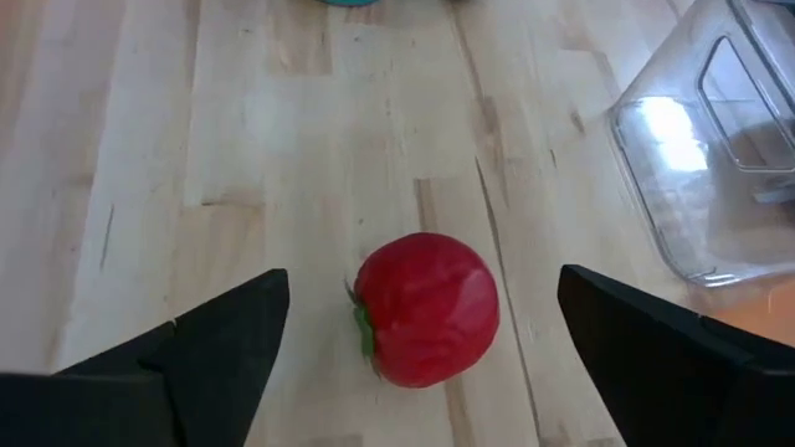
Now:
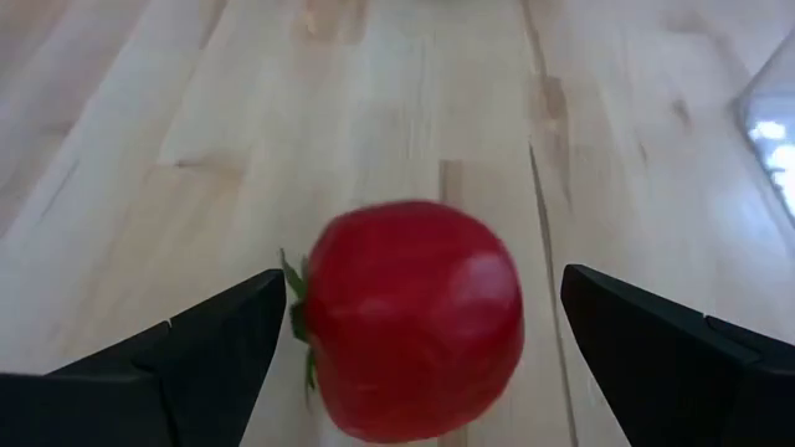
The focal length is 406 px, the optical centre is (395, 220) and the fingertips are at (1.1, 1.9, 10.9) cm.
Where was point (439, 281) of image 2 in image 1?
[452, 292]
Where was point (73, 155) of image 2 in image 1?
[106, 206]
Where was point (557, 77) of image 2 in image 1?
[489, 96]
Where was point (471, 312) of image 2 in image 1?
[472, 307]
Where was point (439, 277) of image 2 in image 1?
[452, 290]
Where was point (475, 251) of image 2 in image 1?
[473, 272]
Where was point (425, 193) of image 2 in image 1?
[407, 208]
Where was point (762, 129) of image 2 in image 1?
[629, 134]
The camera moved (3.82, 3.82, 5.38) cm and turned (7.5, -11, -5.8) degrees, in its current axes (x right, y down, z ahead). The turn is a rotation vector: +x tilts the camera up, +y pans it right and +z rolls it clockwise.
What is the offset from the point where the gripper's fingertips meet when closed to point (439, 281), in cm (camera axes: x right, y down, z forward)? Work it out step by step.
In image 1: (452, 292)
Lens distortion: small
With the camera's turn undone = (452, 292) rotated by (-7.5, 11, 5.8) degrees = (527, 363)
Shift in x = 527 − 439 = 88 px
Pixels from centre = 527 − 395 = 132 px
Depth = (focal length × move right − pixels from centre × move ahead) / shift = (406 × 3.82 − 132 × 5.38) / 88 = (1550.92 − 710.16) / 88 = 840.76 / 88 = 9.6 cm
Right of the camera = (x − centre x) × depth / focal length = (439 − 395) × 9.6 / 406 = 1.0 cm
Down from the camera = (y − centre y) × depth / focal length = (281 − 220) × 9.6 / 406 = 1.4 cm
From the fingertips = (right, down, depth) − fingertips = (1.0, 1.4, 9.6) − (1.1, 1.9, 10.9) = (-0.1, -0.5, -1.3) cm
Between the fingers? yes
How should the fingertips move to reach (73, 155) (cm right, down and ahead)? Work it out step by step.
In image 1: (106, 206)
Lens distortion: small
With the camera's turn undone = (106, 206) rotated by (-7.5, 11, 5.8) degrees = (210, 236)
Shift in x = 210 − 73 = 137 px
Pixels from centre = 210 − 395 = -185 px
Depth = (focal length × move right − pixels from centre × move ahead) / shift = (406 × 3.82 − (-185) × 5.38) / 137 = (1550.92 − (-995.3)) / 137 = 2546.22 / 137 = 18.6 cm
Right of the camera ≈ -15.0 cm
Down from the camera ≈ -3.0 cm
From the fingertips = (right, down, depth) − fingertips = (-15.0, -3.0, 18.6) − (1.1, 1.9, 10.9) = (-16.1, -4.9, 7.7) cm
Between the fingers? no
